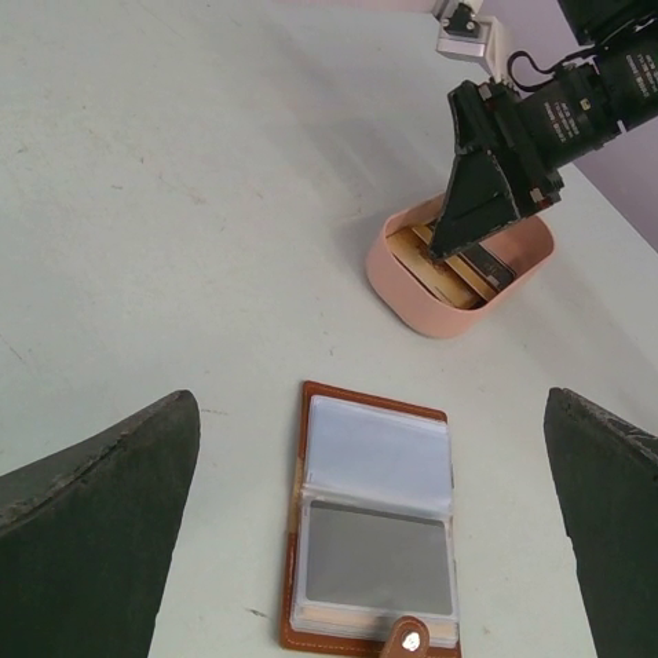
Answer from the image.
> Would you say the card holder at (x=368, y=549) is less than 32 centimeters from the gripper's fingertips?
Yes
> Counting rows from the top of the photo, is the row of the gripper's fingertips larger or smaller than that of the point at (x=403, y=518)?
Smaller
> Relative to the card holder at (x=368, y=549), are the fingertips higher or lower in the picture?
Higher
